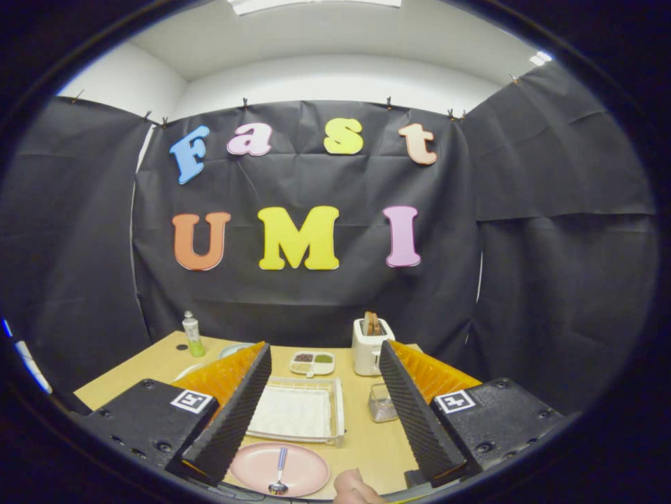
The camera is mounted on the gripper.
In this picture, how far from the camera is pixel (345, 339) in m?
About 0.939 meters.
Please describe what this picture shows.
A fisheye view shows two gripper jaws in front of a wooden table holding dishes, a tray, a bottle and a white appliance, with colourful letters mounted on a black curtain behind it.
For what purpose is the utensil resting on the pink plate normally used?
Scooping or eating food
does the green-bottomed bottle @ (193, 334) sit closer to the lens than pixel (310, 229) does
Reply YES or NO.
YES.
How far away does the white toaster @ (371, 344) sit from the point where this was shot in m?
About 0.625 meters.
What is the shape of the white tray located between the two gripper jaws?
The white tray is rectangular.
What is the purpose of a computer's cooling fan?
A cooling fan moves air through the computer to prevent its components from overheating.
